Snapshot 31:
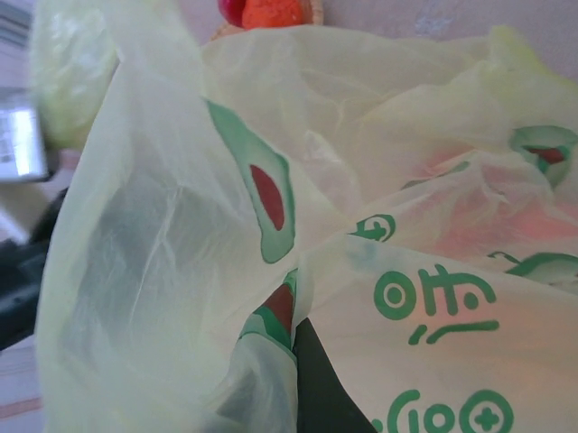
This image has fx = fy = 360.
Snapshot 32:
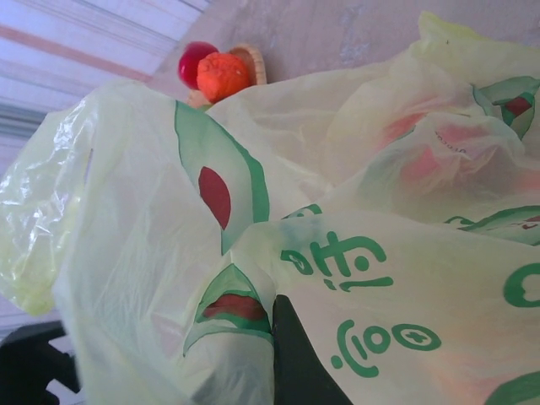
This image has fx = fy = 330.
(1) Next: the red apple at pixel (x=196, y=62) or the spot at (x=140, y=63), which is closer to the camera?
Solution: the red apple at pixel (x=196, y=62)
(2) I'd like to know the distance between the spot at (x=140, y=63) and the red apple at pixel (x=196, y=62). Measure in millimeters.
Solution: approx. 334 millimetres
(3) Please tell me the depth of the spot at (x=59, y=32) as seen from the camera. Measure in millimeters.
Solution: approx. 556 millimetres
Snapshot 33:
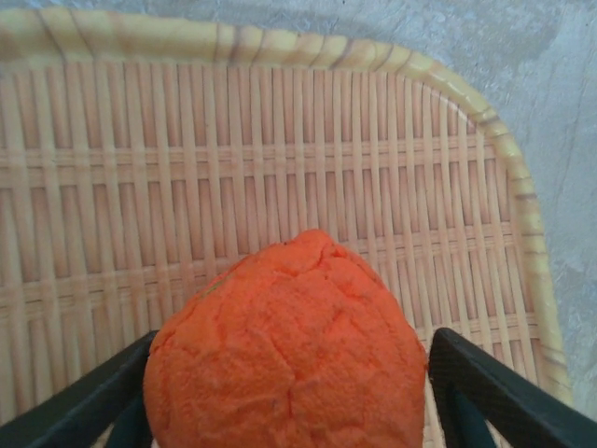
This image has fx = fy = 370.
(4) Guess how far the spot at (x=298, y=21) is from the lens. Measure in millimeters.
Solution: approx. 134 millimetres
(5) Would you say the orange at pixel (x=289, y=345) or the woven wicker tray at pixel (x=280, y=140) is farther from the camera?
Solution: the woven wicker tray
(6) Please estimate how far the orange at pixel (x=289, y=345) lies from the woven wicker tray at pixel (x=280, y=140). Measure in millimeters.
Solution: approx. 63 millimetres
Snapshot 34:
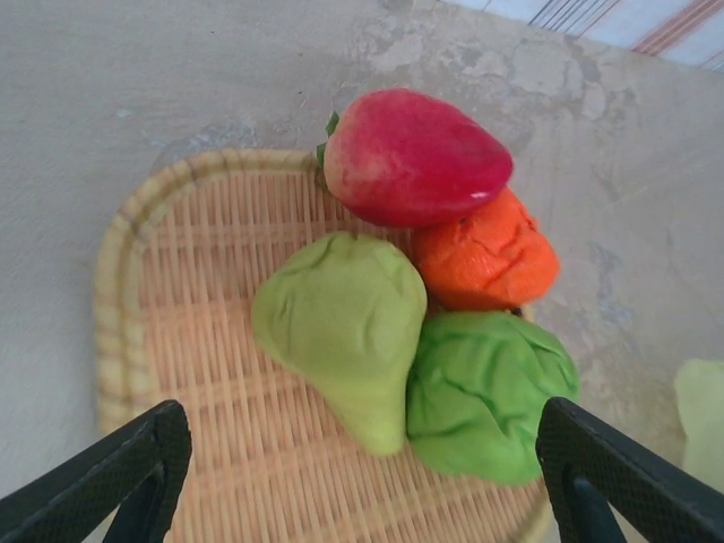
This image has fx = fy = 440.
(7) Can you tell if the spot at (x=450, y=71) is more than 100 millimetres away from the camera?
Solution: yes
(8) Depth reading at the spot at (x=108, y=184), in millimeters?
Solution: approx. 189 millimetres
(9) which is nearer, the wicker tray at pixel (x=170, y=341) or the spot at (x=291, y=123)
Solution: the wicker tray at pixel (x=170, y=341)
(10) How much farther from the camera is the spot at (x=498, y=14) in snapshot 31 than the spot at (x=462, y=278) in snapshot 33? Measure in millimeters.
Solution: 141 millimetres
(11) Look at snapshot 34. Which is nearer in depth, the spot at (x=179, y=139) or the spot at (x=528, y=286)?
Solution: the spot at (x=528, y=286)
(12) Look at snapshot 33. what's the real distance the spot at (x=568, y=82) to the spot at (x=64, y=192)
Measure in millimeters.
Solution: approx. 224 millimetres
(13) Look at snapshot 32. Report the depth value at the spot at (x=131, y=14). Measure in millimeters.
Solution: approx. 533 millimetres
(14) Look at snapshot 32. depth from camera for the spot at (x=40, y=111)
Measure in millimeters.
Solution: approx. 792 millimetres
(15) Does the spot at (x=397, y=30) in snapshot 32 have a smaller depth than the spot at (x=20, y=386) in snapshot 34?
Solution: no
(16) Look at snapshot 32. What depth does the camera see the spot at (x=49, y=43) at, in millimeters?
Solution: approx. 581 millimetres
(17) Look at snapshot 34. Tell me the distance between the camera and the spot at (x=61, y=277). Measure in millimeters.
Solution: approx. 173 millimetres
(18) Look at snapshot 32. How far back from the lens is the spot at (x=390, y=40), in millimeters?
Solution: approx. 277 millimetres
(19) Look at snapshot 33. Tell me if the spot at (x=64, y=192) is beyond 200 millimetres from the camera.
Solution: no
